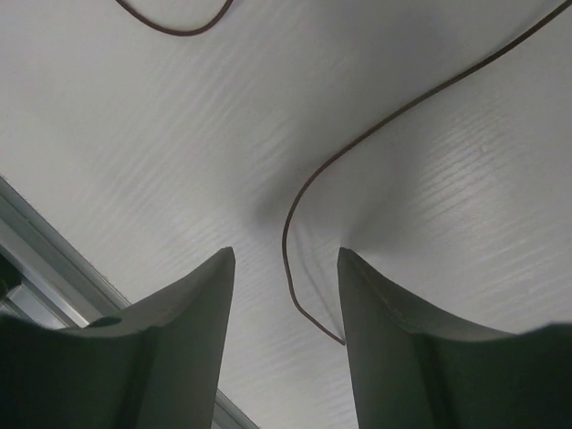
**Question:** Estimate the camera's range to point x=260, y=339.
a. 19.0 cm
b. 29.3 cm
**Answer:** a. 19.0 cm

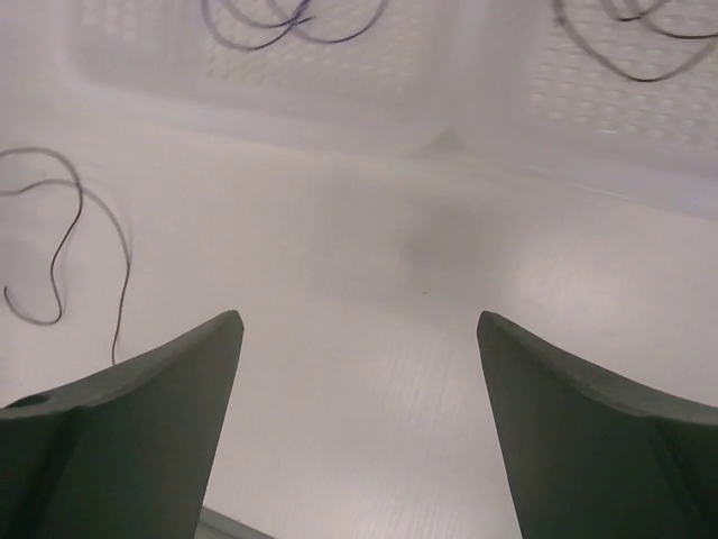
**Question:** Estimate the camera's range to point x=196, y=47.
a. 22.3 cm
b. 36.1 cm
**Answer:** b. 36.1 cm

